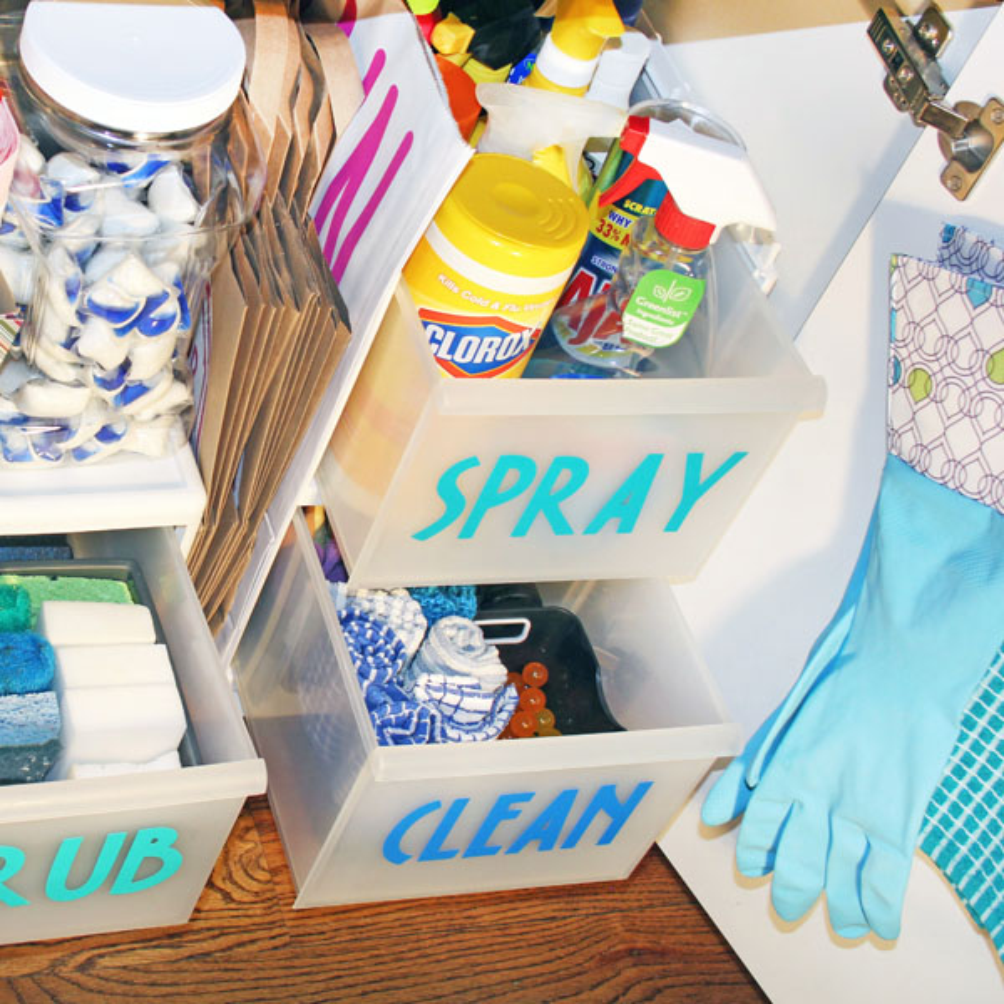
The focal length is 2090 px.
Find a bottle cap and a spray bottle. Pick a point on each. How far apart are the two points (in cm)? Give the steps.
Bottle cap: at (514, 216), depth: about 126.9 cm
Spray bottle: at (660, 263), depth: about 135.1 cm
Difference across the image: about 9.7 cm
Depth difference = 135.1 - 126.9 = 8.2 cm
Distance = sqrt(difference across the image^2 + depth difference^2) = sqrt(9.7^2 + 8.2^2) = 12.7 cm
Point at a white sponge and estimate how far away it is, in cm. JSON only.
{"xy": [121, 723], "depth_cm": 127.5}
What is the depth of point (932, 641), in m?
1.287
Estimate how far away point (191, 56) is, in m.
1.188
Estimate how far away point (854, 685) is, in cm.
133.9
